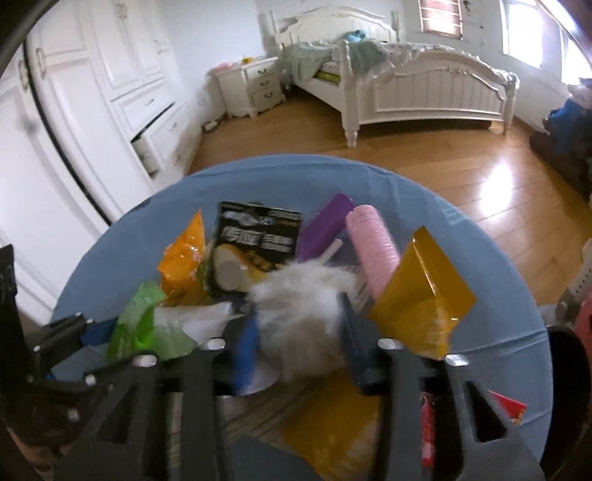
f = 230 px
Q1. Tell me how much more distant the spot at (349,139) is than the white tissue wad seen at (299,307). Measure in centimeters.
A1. 120.1

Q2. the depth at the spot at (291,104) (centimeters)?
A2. 217.8

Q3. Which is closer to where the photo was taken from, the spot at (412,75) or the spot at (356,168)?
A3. spot at (356,168)

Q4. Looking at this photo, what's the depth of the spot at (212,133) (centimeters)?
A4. 204.4

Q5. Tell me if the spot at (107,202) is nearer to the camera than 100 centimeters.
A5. yep

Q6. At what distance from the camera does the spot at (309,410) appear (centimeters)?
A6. 11.1

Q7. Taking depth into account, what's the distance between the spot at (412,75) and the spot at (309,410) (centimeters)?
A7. 166.0

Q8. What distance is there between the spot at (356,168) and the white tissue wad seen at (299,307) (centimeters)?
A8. 18.1

